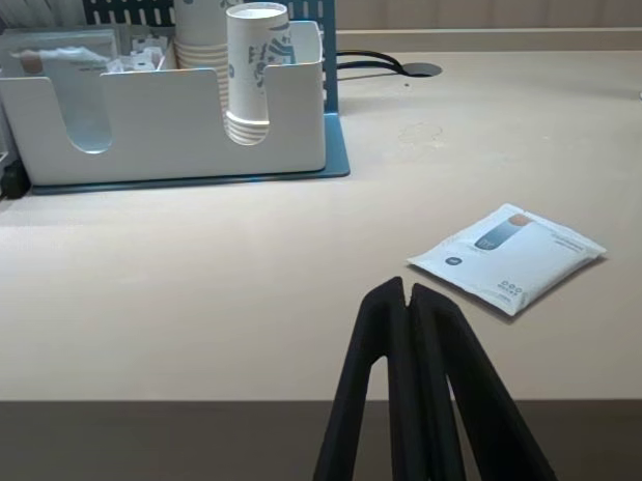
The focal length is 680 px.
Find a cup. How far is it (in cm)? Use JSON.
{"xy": [258, 21], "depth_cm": 56.2}
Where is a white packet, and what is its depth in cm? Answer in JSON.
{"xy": [507, 259], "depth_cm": 50.9}
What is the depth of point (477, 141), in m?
0.696
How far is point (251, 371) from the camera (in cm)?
42.6
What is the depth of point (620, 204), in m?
0.588
